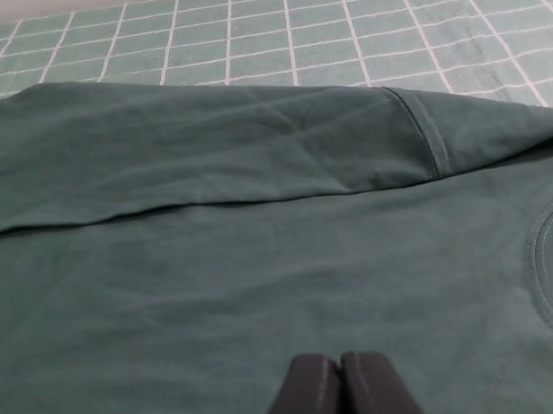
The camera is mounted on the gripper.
From the viewpoint of this photo, point [203, 381] is 33.2 cm away.
Between point [361, 305] and point [56, 66], the one that comes first in depth is point [361, 305].
Relative to the camera, point [430, 113] sits at a depth of 43.2 cm.
The camera depth at point [541, 159] is 41.9 cm.
From where the picture was taken, point [511, 136] is about 41.9 cm away.
The depth of point [338, 142] is 45.0 cm.
